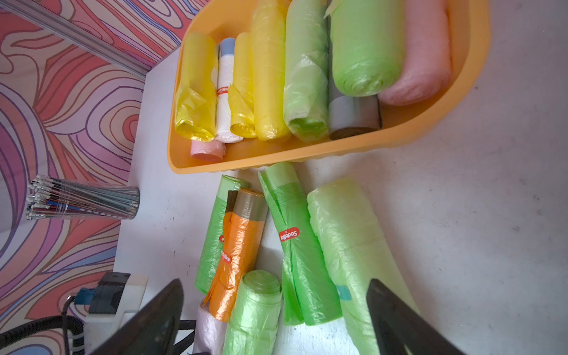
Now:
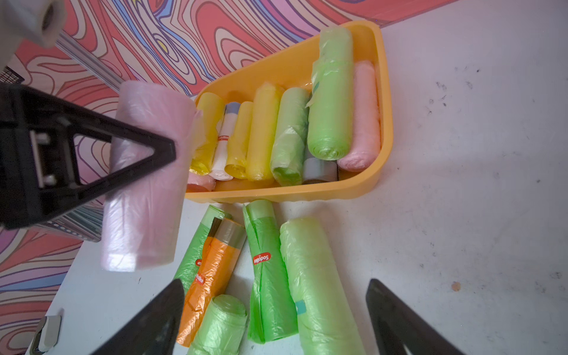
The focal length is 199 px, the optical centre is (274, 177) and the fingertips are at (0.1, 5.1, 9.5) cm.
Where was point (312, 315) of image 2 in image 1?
[360, 305]
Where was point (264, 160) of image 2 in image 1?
[275, 111]
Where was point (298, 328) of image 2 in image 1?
[342, 313]
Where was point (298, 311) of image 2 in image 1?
[340, 296]
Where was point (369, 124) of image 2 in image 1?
[431, 21]
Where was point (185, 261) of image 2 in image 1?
[209, 239]
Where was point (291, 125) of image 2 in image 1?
[305, 53]
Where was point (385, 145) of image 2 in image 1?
[472, 58]
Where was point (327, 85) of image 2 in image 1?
out of view
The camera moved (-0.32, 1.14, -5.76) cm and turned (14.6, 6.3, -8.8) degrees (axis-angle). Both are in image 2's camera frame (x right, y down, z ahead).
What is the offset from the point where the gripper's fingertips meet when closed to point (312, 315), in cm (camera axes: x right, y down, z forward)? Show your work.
Match in image 1: (360, 305)
Lens distortion: small
Corrected for the turn = (360, 305) rotated by (-14.6, -6.3, 8.8) degrees = (324, 399)
Disparity in y = 399 − 315 = 84 px
Pixels from centre = 399 − 177 = 222 px
Depth = (focal length × move down − pixels from centre × move ahead) / disparity = (199 × 1.14 − 222 × (-5.76)) / 84 = (226.86 − (-1278.72)) / 84 = 1505.58 / 84 = 17.9 cm
Right of the camera ≈ 3.4 cm
Down from the camera ≈ 11.6 cm
From the fingertips = (right, down, depth) − fingertips = (3.4, 11.6, 17.9) − (0.1, 5.1, 9.5) = (3.3, 6.5, 8.4) cm
Between the fingers? no
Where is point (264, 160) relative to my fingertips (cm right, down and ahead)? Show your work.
Match in image 1: (275, 111)
Lens distortion: small
Corrected for the turn = (275, 111) rotated by (-14.6, -6.3, 8.8) degrees = (259, 163)
Disparity in x = 259 − 264 = -5 px, too small to triangulate
Depth ≈ 29.6 cm
Right of the camera ≈ -1.5 cm
Down from the camera ≈ -2.3 cm
From the fingertips = (right, down, depth) − fingertips = (-1.5, -2.3, 29.6) − (0.1, 5.1, 9.5) = (-1.6, -7.4, 20.1) cm
Between the fingers? no
